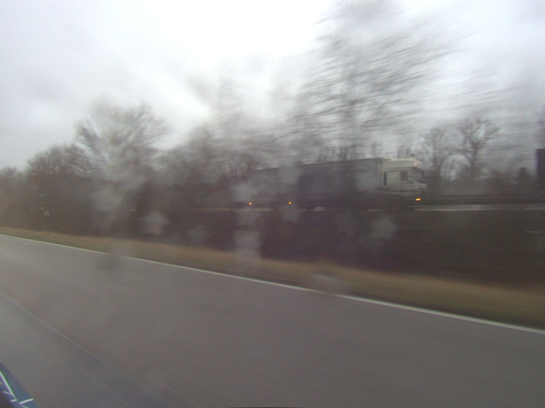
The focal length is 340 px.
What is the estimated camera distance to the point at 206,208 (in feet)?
47.2

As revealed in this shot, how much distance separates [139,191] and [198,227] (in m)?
9.18

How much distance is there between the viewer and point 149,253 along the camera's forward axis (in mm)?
11508

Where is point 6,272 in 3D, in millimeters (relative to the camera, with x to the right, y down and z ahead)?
(-6693, 1675, 8468)

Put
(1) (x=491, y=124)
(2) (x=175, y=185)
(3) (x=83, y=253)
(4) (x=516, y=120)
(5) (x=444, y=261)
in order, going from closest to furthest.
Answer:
(5) (x=444, y=261) < (4) (x=516, y=120) < (1) (x=491, y=124) < (3) (x=83, y=253) < (2) (x=175, y=185)

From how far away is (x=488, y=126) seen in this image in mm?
12294

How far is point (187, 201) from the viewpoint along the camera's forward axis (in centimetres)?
1630

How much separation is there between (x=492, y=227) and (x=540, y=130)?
444cm

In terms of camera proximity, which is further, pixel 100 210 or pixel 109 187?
pixel 100 210

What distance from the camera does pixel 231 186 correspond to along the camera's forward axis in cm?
1593

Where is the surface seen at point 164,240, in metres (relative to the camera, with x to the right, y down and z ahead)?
(-5.31, 1.77, 16.68)

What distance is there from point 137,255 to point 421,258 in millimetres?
8764

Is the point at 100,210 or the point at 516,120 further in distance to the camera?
the point at 100,210

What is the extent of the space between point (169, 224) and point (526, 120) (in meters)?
15.0

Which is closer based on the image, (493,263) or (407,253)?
(493,263)

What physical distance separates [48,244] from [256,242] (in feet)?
35.1

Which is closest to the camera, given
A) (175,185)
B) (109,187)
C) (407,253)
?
(407,253)

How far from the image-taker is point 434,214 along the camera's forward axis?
10.1 meters

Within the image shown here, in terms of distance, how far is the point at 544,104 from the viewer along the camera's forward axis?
9.91 metres

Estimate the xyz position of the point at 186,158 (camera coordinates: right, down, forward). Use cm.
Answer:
(-422, -217, 1656)

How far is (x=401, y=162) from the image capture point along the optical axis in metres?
10.9

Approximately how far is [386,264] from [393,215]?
148 cm

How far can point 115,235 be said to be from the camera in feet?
66.0
